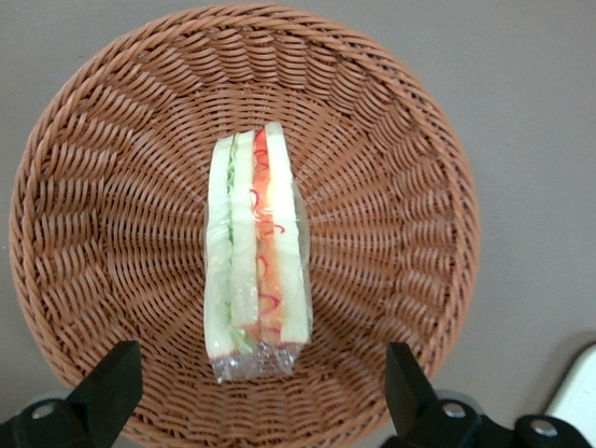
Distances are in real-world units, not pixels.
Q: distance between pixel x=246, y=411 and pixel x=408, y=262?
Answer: approx 6.1 in
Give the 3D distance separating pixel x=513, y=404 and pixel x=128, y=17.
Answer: Around 16.3 in.
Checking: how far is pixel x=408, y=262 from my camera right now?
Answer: The camera is 11.7 in from pixel x=408, y=262.
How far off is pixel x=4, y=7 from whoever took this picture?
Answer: It's 11.5 in away.
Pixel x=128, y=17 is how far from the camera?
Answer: Its depth is about 11.7 in.
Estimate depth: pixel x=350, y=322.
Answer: 12.0 in, roughly.
